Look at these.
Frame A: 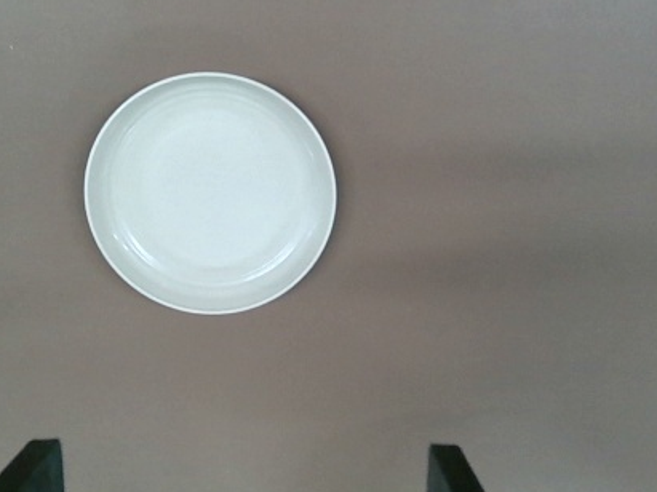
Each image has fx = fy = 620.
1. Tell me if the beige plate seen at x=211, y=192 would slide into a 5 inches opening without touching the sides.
no
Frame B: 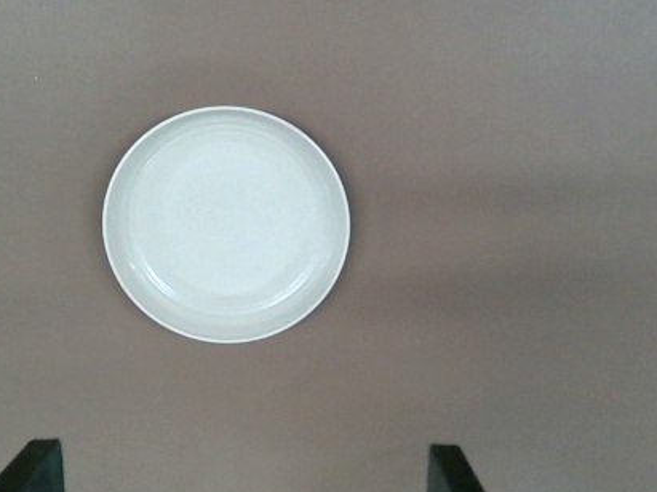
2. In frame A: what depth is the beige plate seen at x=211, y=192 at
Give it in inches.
I'd estimate 20.1 inches.
